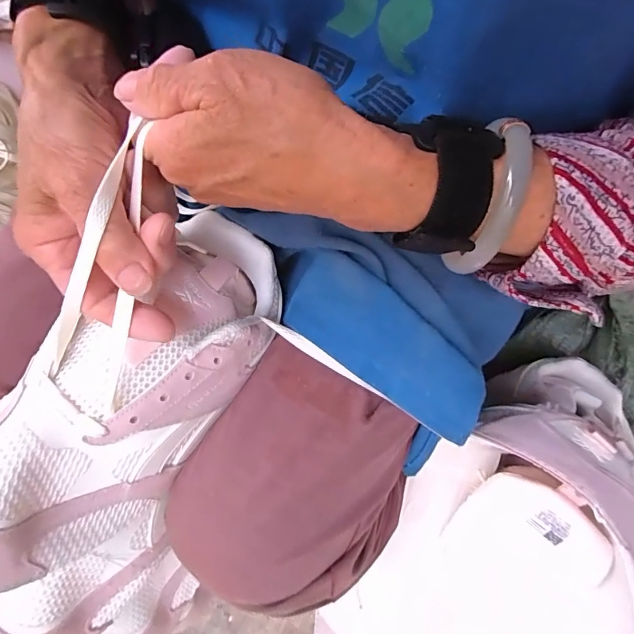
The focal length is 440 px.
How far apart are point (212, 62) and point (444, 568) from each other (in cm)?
37.3

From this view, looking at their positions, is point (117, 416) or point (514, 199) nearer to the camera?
point (514, 199)

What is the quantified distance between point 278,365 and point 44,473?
134 mm

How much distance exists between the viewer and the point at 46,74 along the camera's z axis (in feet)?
0.59

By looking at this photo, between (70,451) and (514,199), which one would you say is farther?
(70,451)

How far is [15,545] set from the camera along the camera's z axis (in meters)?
0.21

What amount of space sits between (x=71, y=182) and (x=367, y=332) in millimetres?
170

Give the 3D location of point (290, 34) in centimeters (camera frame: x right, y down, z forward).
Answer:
(-1.4, -15.1, 21.9)

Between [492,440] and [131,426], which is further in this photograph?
[492,440]

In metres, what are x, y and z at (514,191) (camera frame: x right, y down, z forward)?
(0.072, -0.047, 0.162)

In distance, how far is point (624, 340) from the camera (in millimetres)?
489

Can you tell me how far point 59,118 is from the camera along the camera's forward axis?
17.8 cm

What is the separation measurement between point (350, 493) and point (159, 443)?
0.364 ft

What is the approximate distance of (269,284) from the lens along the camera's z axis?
290 millimetres

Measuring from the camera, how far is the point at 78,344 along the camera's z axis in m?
0.24

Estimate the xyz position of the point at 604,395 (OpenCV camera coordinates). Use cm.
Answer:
(27.2, 7.2, 44.3)

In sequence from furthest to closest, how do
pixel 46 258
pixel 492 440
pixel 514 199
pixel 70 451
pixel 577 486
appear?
1. pixel 492 440
2. pixel 577 486
3. pixel 70 451
4. pixel 46 258
5. pixel 514 199

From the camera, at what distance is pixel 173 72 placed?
0.529 feet

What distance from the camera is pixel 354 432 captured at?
9.79 inches

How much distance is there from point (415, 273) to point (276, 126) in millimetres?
145

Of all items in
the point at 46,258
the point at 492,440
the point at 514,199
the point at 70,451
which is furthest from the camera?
the point at 492,440

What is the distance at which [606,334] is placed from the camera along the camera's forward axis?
504mm

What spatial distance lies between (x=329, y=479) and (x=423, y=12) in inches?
8.98
